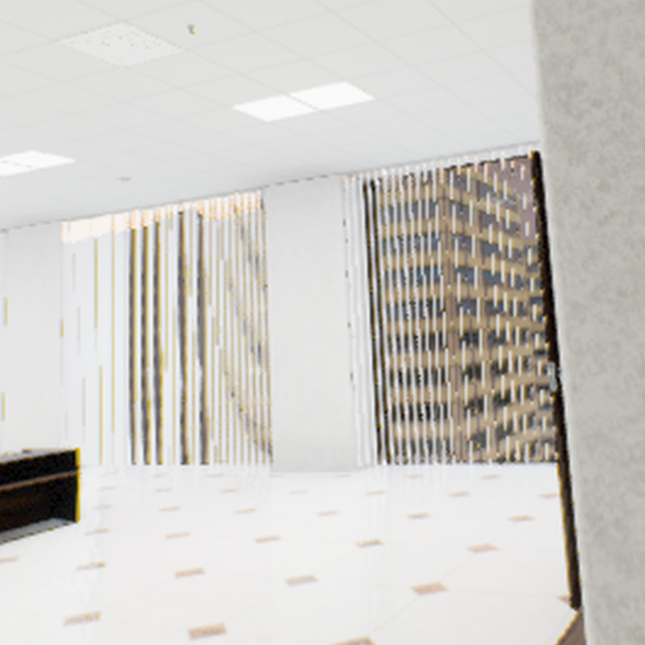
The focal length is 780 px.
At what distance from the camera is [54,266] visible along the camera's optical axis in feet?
33.7

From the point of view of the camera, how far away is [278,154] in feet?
23.6

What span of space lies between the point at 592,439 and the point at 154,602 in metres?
3.87

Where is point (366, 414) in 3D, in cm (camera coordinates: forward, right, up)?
(825, 51, -90)

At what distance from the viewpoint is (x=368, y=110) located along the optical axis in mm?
5882

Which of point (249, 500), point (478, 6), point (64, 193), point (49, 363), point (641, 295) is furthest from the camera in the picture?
point (49, 363)

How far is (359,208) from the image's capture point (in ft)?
27.5

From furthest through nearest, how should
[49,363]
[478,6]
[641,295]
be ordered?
[49,363] → [478,6] → [641,295]

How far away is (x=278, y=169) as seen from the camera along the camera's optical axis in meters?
7.77

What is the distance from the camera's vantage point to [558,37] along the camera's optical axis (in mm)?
865

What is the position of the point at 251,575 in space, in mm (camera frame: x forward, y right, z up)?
(4648, -344, -1351)

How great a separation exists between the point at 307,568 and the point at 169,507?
8.53ft

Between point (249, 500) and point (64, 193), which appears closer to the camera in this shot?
point (249, 500)

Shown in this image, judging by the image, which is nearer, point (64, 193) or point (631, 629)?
point (631, 629)

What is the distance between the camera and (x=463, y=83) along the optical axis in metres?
5.29

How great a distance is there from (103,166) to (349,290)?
2.63 metres

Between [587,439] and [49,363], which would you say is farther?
[49,363]

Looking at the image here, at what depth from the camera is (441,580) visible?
13.7 ft

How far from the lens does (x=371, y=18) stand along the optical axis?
163 inches

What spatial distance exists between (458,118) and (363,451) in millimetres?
3630

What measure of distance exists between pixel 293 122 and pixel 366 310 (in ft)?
8.99

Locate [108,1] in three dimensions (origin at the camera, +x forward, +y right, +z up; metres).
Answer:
(3.93, -1.06, 1.64)

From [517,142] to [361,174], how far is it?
5.93 ft
